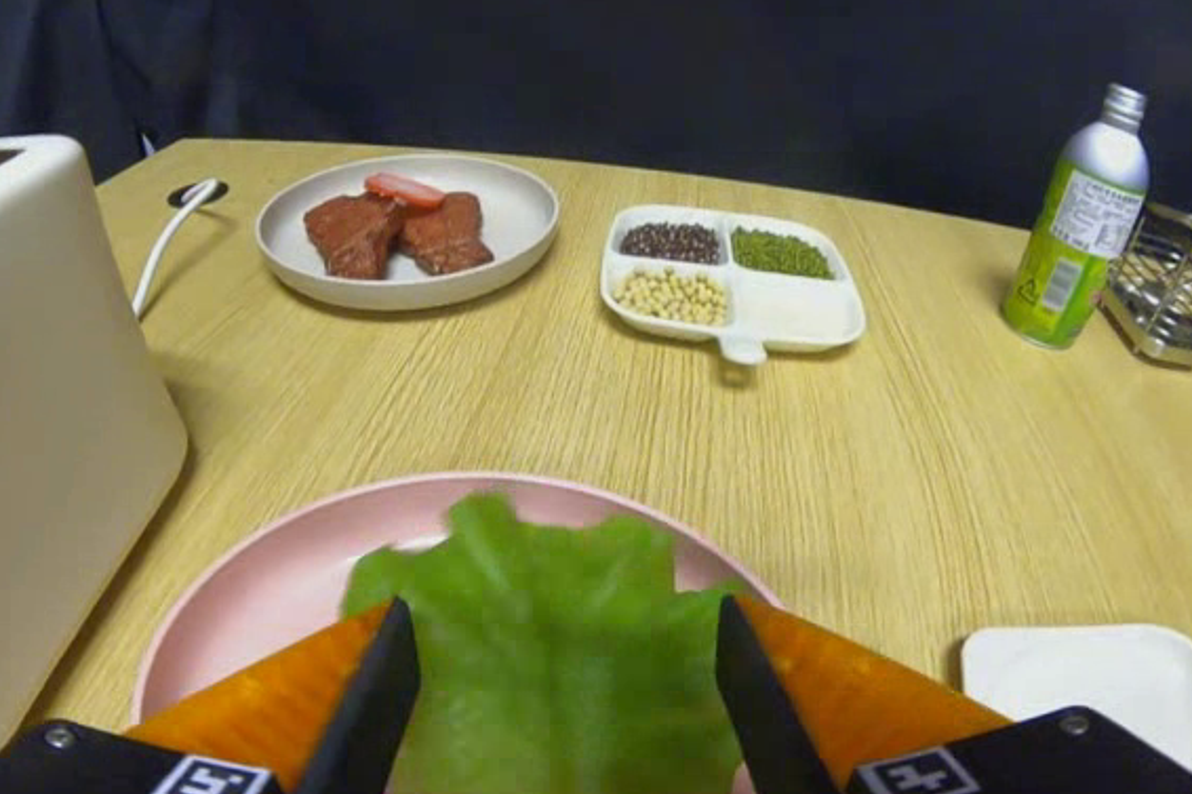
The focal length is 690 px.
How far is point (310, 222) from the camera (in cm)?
47.3
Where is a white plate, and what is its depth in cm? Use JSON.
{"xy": [517, 201], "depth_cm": 52.2}
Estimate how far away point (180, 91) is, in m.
0.852
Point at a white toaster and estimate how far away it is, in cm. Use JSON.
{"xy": [3, 443], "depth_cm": 15.3}
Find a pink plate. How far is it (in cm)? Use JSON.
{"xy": [264, 601], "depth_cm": 20.6}
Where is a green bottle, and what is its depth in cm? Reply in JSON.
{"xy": [1098, 190], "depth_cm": 33.3}
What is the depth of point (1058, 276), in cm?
37.9
